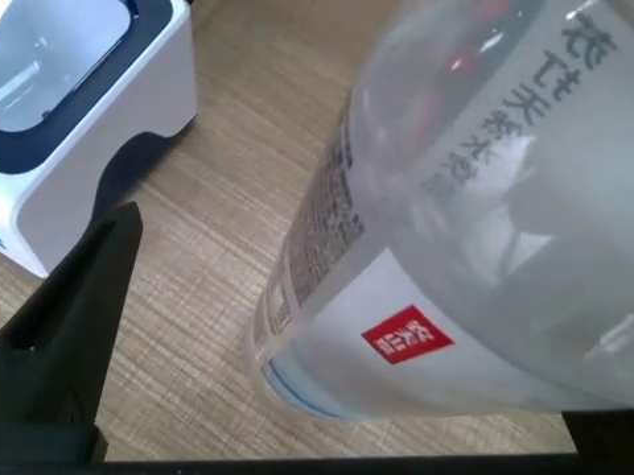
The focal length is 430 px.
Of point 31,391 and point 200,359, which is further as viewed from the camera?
point 200,359

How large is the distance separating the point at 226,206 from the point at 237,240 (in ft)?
0.060

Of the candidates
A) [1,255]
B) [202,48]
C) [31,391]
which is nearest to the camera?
[31,391]

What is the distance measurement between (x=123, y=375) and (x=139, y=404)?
0.013m

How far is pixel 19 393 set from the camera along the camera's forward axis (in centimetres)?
6.4

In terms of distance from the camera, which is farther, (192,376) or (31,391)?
(192,376)

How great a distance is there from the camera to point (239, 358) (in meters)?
0.184

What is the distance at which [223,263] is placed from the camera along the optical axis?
19.6cm

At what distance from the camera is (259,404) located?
7.08 inches

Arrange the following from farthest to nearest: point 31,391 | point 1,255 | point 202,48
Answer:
point 202,48
point 1,255
point 31,391

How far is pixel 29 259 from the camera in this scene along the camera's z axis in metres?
0.155

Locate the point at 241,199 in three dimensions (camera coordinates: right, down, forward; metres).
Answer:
(-0.037, -0.018, 0.210)

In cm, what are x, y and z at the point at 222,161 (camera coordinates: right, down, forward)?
(-4.8, -3.8, 21.4)

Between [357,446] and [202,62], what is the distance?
20.7cm

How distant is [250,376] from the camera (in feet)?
0.586

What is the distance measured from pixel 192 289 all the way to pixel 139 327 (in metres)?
0.027

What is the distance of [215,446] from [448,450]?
0.102 m

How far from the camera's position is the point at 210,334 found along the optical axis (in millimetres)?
184

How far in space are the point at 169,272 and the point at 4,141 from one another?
0.269 feet

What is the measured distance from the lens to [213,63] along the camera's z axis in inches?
9.16

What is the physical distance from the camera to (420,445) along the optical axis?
193 mm

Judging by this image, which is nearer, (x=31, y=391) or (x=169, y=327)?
(x=31, y=391)

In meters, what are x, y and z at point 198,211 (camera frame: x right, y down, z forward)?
(-0.057, -0.012, 0.202)
